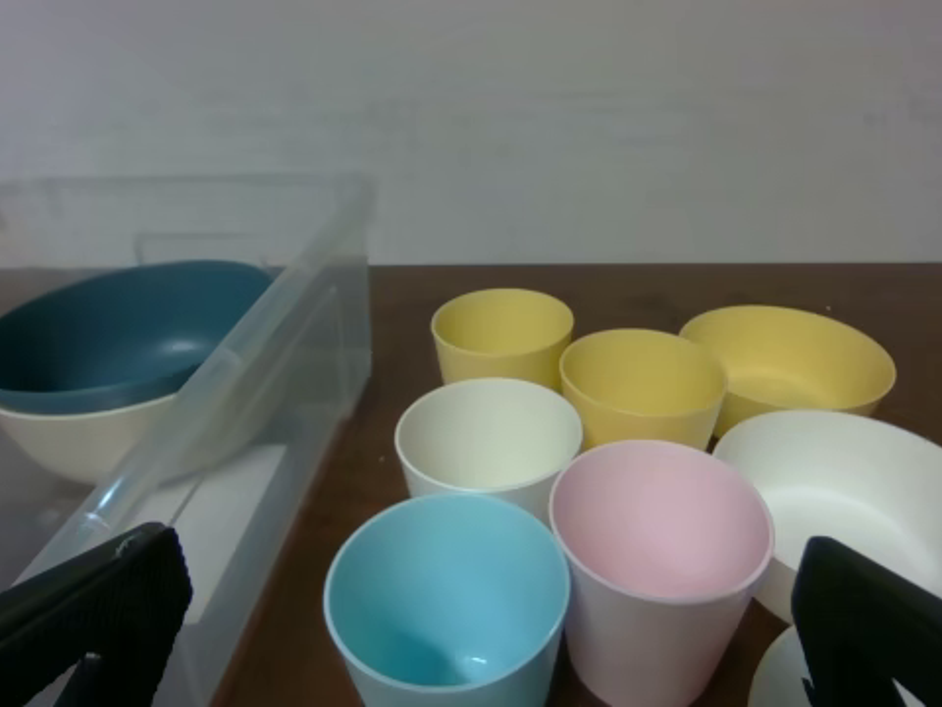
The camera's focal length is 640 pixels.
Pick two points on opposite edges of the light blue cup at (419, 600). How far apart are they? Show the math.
True span ≈ 7.5 cm
Opposite edges: (324, 600), (568, 600)
Apparent span = 568 - 324 = 244 px
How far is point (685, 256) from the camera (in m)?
0.605
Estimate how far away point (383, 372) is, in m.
0.463
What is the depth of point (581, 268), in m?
0.610
